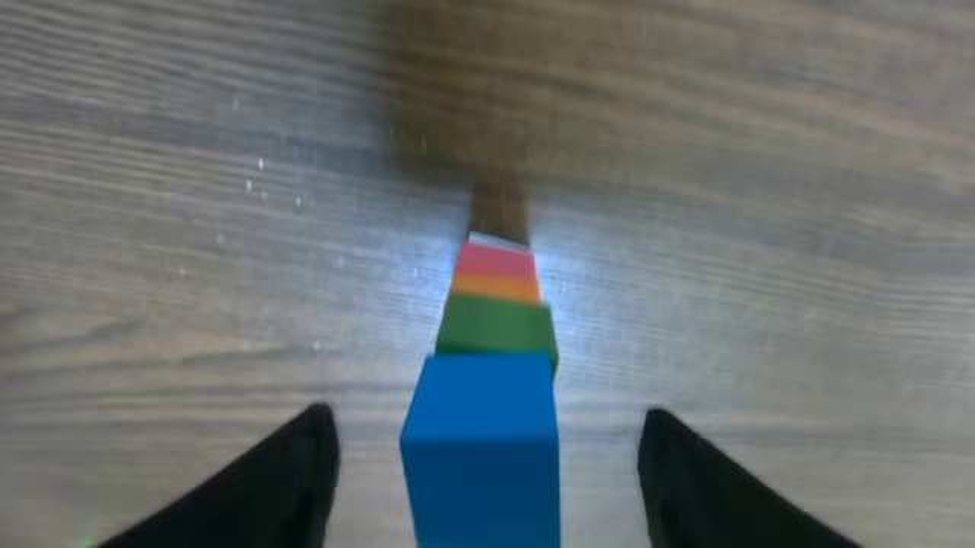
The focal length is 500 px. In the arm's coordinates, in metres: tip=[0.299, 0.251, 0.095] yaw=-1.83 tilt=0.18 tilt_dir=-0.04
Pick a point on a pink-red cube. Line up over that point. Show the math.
Pink-red cube: at (498, 261)
Spot straight below the gripper: (486, 432)
Offset right in the picture: about 0.000 m
Offset up in the picture: about 0.012 m
Picture right, in the arm's axes = (cos(yaw), sin(yaw)) = (cos(-1.83), sin(-1.83)) = (-0.256, -0.967)
Picture up, in the arm's axes = (-sin(yaw), cos(yaw)) = (0.967, -0.256)
Move = offset right * picture right + offset up * picture up = 0.000 * (-0.256, -0.967) + 0.012 * (0.967, -0.256) = (0.012, -0.003) m
Goal = tip + move = (0.299, 0.251) + (0.012, -0.003) = (0.311, 0.248) m
Distance to move = sqrt(0.012^2 + (-0.003)^2) = 0.012 m
Lined up before moving (within 0.02 m)? 0.012 < 0.02, so yes
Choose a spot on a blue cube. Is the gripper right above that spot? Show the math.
Blue cube: at (480, 455)
Spot straight below the gripper: (486, 432)
Offset right in the picture: about -0.001 m
Offset up in the picture: about 0.003 m
Picture right, in the arm's axes = (cos(yaw), sin(yaw)) = (cos(-1.83), sin(-1.83)) = (-0.256, -0.967)
Picture up, in the arm's axes = (-sin(yaw), cos(yaw)) = (0.967, -0.256)
Move = offset right * picture right + offset up * picture up = -0.001 * (-0.256, -0.967) + 0.003 * (0.967, -0.256) = (0.003, 0.000) m
Goal = tip + move = (0.299, 0.251) + (0.003, 0.000) = (0.302, 0.251) m
Distance to move = sqrt(0.003^2 + 0.000^2) = 0.003 m
Lined up (within 0.02 m)? 0.003 < 0.02, so yes
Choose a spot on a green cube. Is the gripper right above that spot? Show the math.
Green cube: at (498, 326)
Spot straight below the gripper: (486, 432)
Offset right in the picture: about 0.002 m
Offset up in the picture: about 0.010 m
Picture right, in the arm's axes = (cos(yaw), sin(yaw)) = (cos(-1.83), sin(-1.83)) = (-0.256, -0.967)
Picture up, in the arm's axes = (-sin(yaw), cos(yaw)) = (0.967, -0.256)
Move = offset right * picture right + offset up * picture up = 0.002 * (-0.256, -0.967) + 0.010 * (0.967, -0.256) = (0.009, -0.004) m
Goal = tip + move = (0.299, 0.251) + (0.009, -0.004) = (0.308, 0.247) m
Distance to move = sqrt(0.009^2 + (-0.004)^2) = 0.010 m
Lined up (within 0.02 m)? 0.010 < 0.02, so yes
